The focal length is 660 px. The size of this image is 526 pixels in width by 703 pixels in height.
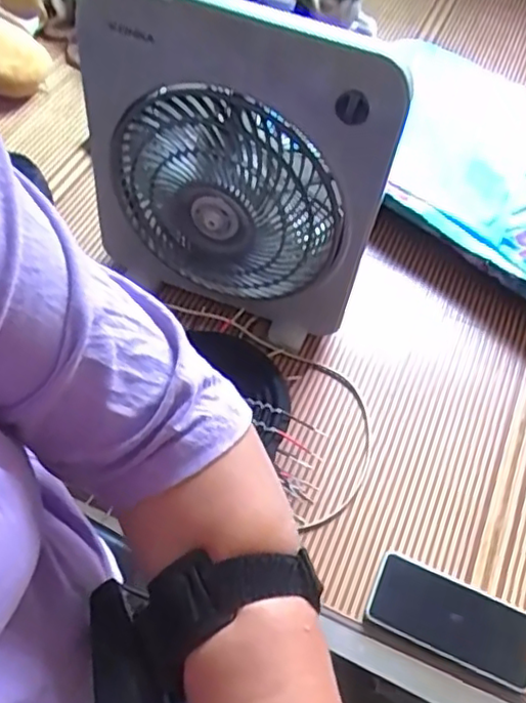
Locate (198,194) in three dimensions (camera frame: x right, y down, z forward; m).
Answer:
(-0.068, -0.164, 0.695)

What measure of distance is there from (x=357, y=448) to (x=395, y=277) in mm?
284

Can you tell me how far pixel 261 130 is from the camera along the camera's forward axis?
2.056 feet

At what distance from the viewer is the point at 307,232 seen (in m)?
0.705

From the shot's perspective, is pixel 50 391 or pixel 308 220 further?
pixel 308 220

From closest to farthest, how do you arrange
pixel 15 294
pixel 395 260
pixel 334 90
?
pixel 15 294
pixel 334 90
pixel 395 260

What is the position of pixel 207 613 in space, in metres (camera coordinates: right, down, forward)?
(-0.023, 0.107, 0.268)

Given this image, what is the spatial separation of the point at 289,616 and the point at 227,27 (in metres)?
0.517

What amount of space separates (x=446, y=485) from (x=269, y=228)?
1.211 ft

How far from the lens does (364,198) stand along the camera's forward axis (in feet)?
2.154

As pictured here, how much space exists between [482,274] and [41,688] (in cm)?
75.1

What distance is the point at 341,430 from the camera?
0.787 m

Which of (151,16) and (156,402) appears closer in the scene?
(156,402)

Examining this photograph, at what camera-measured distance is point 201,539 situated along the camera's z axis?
282 millimetres

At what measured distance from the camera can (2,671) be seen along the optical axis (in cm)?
27.5

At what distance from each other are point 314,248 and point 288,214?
0.051 metres

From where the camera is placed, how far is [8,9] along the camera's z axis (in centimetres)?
110.9

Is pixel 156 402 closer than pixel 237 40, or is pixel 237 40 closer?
pixel 156 402

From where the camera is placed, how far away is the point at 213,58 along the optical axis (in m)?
0.611

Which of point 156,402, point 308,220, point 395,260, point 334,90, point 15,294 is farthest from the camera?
point 395,260

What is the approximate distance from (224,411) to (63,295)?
89 mm

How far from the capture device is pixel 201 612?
269mm

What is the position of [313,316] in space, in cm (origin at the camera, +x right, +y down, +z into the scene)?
(6.1, -4.3, 80.2)
